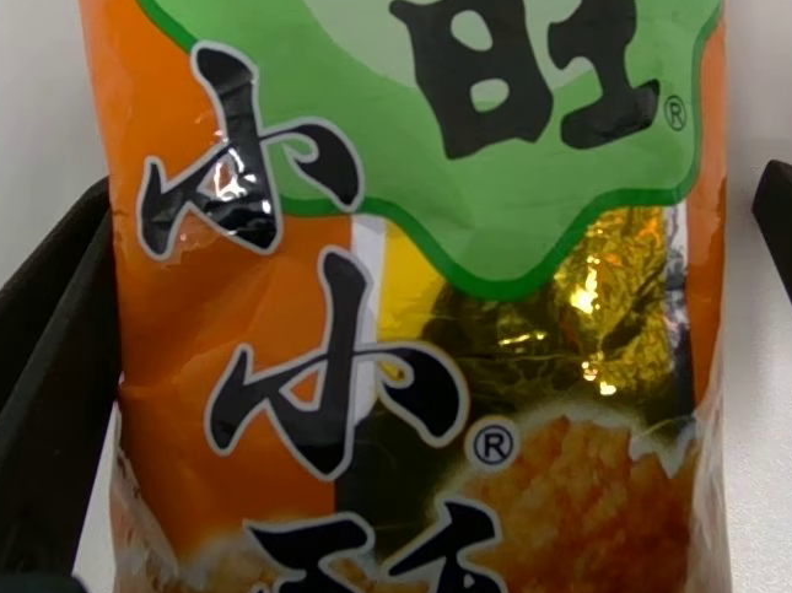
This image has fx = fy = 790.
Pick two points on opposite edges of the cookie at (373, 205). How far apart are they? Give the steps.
Actual size ≈ 7.5 cm
Edge pixels: (112, 209), (725, 201)
Size in pixels = √((725 - 112)² + (209 - 201)²) = 613 px
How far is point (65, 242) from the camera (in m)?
0.099
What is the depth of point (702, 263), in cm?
9.4
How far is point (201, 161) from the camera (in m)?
0.090
